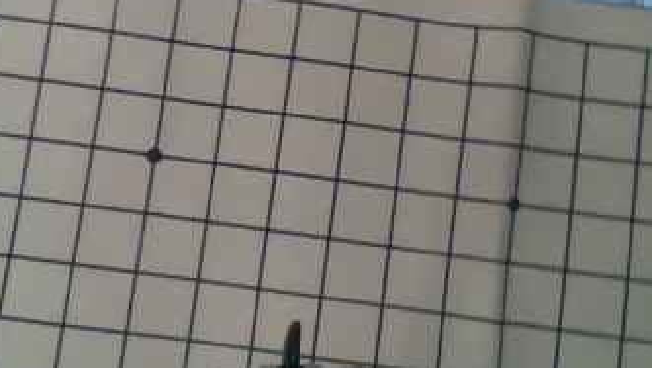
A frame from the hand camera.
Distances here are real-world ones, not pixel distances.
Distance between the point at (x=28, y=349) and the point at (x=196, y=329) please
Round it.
I'd say 6cm.
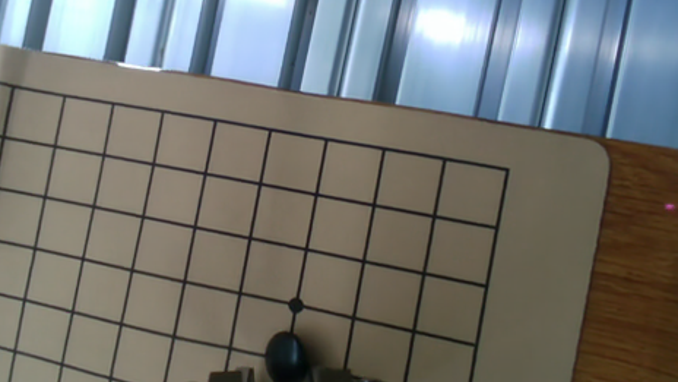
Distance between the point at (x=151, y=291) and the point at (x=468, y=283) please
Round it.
I'd say 13cm.
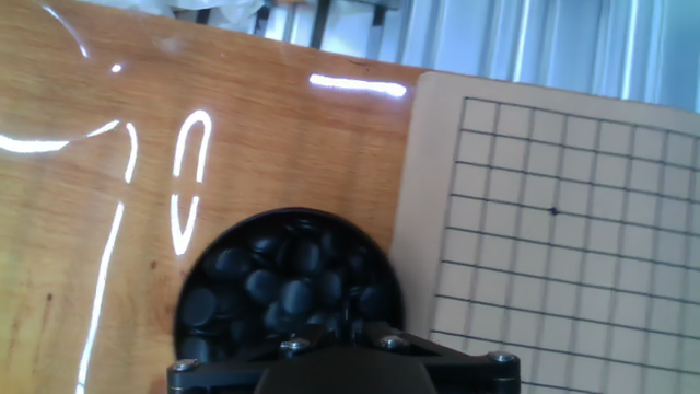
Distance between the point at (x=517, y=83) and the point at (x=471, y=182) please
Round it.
I'd say 8cm.
